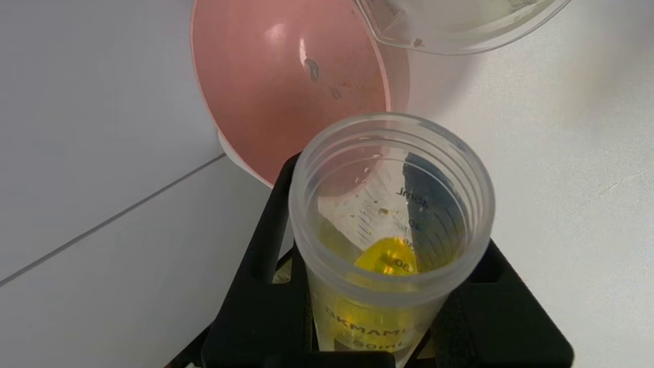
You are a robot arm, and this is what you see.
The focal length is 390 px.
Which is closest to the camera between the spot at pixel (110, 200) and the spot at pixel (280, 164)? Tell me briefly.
I'd say the spot at pixel (280, 164).

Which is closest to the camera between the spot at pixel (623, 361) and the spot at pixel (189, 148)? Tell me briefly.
I'd say the spot at pixel (623, 361).

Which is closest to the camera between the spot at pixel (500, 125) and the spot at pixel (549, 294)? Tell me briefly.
I'd say the spot at pixel (500, 125).

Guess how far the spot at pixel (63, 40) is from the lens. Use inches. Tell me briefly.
It's 9.5 inches away.

